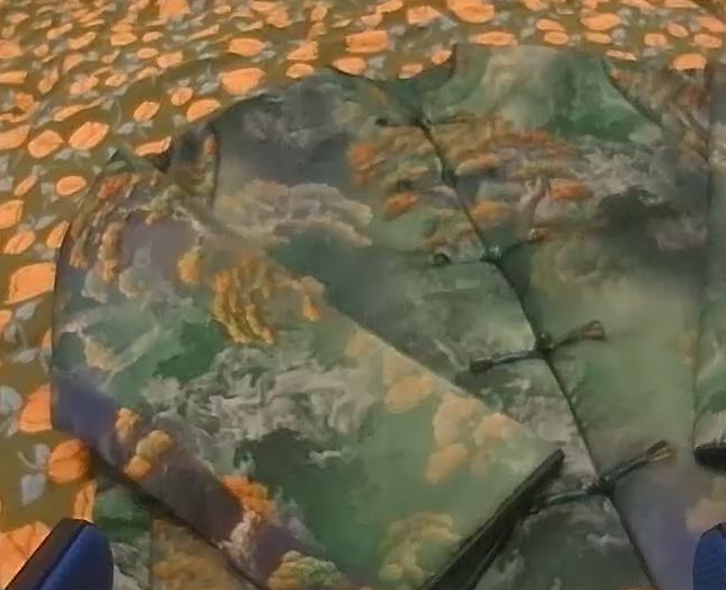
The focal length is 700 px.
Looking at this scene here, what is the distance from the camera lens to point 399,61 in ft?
2.388

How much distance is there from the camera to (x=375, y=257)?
0.480m

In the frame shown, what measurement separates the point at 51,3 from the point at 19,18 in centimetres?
6.4

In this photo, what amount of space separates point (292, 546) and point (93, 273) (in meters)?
0.221

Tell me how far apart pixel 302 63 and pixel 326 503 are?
53.6cm

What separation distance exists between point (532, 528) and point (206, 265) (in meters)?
0.253

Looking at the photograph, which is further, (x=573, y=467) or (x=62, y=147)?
(x=62, y=147)

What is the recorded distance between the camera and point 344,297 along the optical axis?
452mm

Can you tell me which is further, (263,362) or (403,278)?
(403,278)

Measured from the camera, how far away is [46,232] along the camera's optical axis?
0.566m

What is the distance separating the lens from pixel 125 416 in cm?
34.0

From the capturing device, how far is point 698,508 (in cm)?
31.2

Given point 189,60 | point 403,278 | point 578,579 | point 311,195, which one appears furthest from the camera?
point 189,60

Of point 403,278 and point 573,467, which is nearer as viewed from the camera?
point 573,467

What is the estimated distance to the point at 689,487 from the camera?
1.050 ft

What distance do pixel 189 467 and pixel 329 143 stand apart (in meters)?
0.341

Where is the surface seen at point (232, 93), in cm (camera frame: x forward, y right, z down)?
(70.7, -13.8, -21.3)

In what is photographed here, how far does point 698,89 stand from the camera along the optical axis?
0.560 m

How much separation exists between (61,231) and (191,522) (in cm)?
34.9

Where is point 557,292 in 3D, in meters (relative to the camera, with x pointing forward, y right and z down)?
(0.429, 0.122, -0.002)

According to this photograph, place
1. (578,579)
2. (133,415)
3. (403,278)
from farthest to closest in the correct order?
(403,278) > (133,415) > (578,579)

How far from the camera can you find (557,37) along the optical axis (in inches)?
28.82

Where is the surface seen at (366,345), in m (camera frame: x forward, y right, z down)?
(0.398, 0.002, 0.029)
